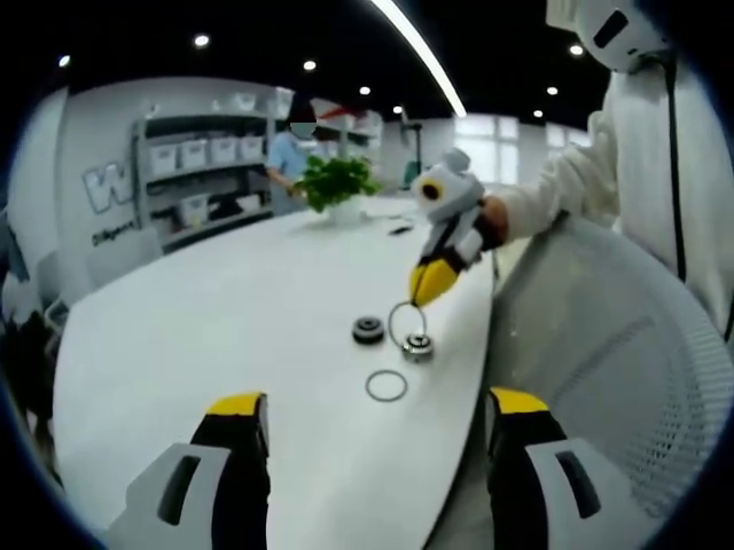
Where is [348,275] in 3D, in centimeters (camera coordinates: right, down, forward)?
(-5.1, -1.5, 51.4)

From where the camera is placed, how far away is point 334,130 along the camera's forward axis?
3.190 m

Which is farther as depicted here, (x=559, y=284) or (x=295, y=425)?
(x=559, y=284)

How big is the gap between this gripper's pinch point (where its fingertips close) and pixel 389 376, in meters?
0.148

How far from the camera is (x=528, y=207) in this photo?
27.5 centimetres

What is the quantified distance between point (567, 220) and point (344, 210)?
0.829 m

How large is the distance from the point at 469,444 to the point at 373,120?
5.089m

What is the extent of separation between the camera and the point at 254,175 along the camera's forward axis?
8.662 feet

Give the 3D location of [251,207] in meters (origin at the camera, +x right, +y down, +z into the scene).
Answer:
(-1.372, -0.852, 2.451)

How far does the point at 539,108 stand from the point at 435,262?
544.7 centimetres

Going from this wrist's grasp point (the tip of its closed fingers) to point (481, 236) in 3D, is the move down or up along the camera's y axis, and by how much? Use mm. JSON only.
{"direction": "up", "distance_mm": 108}

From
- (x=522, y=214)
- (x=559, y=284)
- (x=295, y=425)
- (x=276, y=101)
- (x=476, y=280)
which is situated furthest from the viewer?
(x=276, y=101)

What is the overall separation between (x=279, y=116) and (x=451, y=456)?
3024 mm

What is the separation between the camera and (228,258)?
67.9 cm

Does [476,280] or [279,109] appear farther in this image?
[279,109]

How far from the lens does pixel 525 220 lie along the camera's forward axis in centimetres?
27.7

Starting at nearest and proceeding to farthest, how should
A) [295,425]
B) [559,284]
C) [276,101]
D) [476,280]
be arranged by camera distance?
1. [295,425]
2. [559,284]
3. [476,280]
4. [276,101]

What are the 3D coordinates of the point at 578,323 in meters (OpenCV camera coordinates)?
(0.211, 0.042, 0.181)

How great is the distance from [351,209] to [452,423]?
907 millimetres

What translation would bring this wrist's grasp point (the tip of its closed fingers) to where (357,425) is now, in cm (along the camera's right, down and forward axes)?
(-1.7, 7.4, 8.2)

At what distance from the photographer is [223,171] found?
87.71 inches

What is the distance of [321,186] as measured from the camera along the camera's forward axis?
88.9 cm

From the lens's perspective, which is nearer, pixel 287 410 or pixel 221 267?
pixel 287 410

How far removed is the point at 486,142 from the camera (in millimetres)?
4046

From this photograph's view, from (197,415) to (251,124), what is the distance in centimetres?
289.7

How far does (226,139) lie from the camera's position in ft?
5.513

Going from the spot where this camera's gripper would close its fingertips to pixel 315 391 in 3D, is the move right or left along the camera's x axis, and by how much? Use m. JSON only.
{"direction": "left", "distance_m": 0.063}
